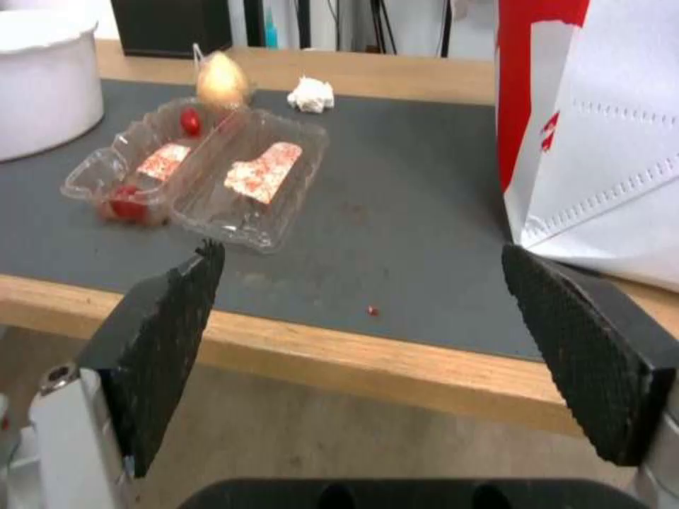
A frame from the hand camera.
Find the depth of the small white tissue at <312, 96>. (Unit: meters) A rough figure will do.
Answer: Approximately 0.51 meters.
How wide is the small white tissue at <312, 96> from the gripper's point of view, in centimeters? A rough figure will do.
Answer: That'd be about 6 centimeters.
